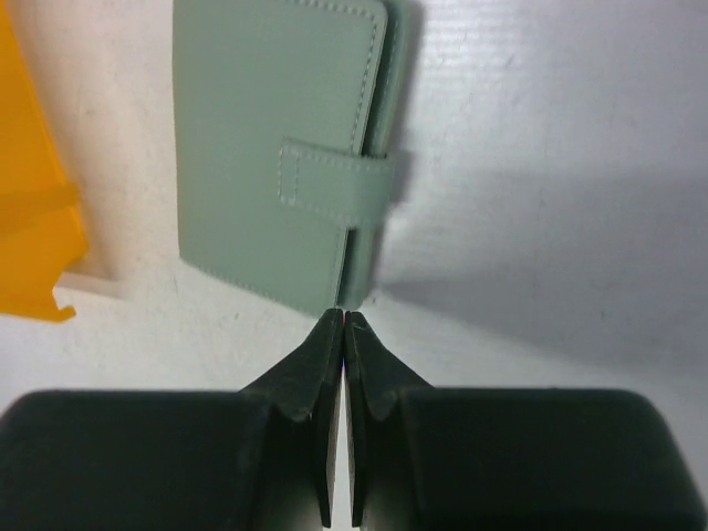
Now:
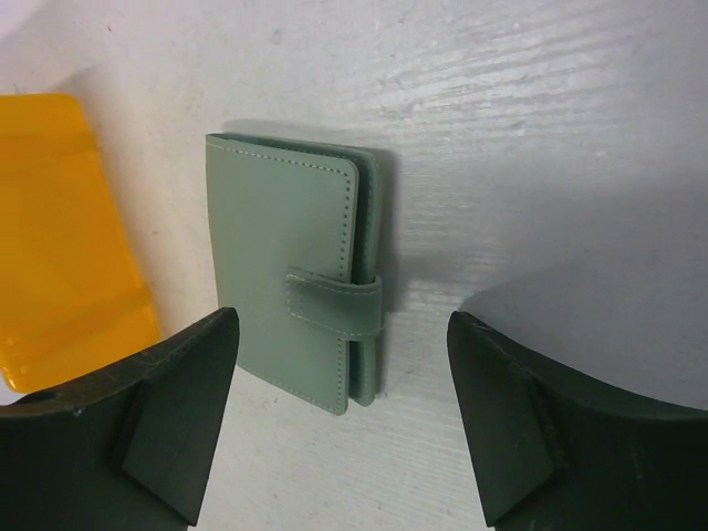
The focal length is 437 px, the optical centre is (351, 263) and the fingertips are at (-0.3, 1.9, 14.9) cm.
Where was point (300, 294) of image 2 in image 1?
[295, 173]
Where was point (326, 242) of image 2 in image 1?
[338, 106]
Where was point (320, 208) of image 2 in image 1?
[333, 62]
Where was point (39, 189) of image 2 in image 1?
out of view
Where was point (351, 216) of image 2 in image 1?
[372, 72]
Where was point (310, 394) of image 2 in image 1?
[290, 298]
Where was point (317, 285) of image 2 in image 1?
[319, 160]
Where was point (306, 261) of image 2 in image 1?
[309, 131]
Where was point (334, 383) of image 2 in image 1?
[323, 282]
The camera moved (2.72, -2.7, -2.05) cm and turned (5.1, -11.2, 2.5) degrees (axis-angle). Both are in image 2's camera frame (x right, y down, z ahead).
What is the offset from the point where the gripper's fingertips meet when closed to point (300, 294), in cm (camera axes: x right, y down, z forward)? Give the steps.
In image 1: (295, 173)
Lens distortion: small
Without the rotation = (295, 173) rotated by (-5.1, 11.2, -2.5) degrees = (378, 214)
Disparity in y = 214 - 294 = -80 px
Pixels from centre = 214 - 263 = -49 px
Depth = (focal length * move down - pixels from centre * move ahead) / disparity = (437 * (-2.7) - (-49) * (-2.05)) / (-80) = (-1179.9 - 100.45) / (-80) = -1280.35 / (-80) = 16.0 cm
Right of the camera = (x - centre x) * depth / focal length = (300 - 351) * 16.0 / 437 = -1.9 cm
Down from the camera = (y - centre y) * depth / focal length = (294 - 263) * 16.0 / 437 = 1.1 cm
From the fingertips = (right, down, depth) - fingertips = (-1.9, 1.1, 16.0) - (-0.3, 1.9, 14.9) = (-1.6, -0.8, 1.1) cm
Between the fingers? maybe
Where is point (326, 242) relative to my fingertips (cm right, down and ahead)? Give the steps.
In image 1: (338, 106)
Lens distortion: small
Without the rotation = (338, 106) rotated by (-5.1, 11.2, -2.5) degrees = (417, 146)
Disparity in y = 146 - 242 = -96 px
Pixels from centre = 146 - 263 = -117 px
Depth = (focal length * move down - pixels from centre * move ahead) / disparity = (437 * (-2.7) - (-117) * (-2.05)) / (-96) = (-1179.9 - 239.85) / (-96) = -1419.75 / (-96) = 14.8 cm
Right of the camera = (x - centre x) * depth / focal length = (326 - 351) * 14.8 / 437 = -0.8 cm
Down from the camera = (y - centre y) * depth / focal length = (242 - 263) * 14.8 / 437 = -0.7 cm
From the fingertips = (right, down, depth) - fingertips = (-0.8, -0.7, 14.8) - (-0.3, 1.9, 14.9) = (-0.5, -2.6, -0.1) cm
Between the fingers? no
